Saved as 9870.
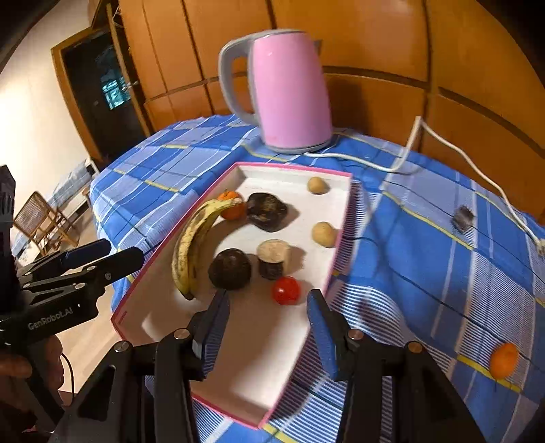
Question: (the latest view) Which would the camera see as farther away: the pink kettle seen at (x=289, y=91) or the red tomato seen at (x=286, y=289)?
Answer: The pink kettle.

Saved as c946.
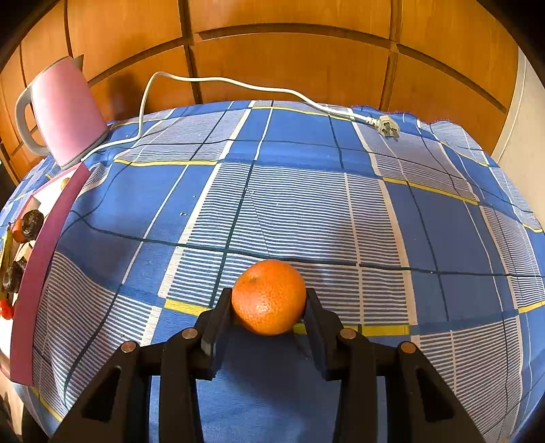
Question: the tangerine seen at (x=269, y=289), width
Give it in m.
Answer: About 0.037 m.

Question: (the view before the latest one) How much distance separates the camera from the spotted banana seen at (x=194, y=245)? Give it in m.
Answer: About 0.229 m.

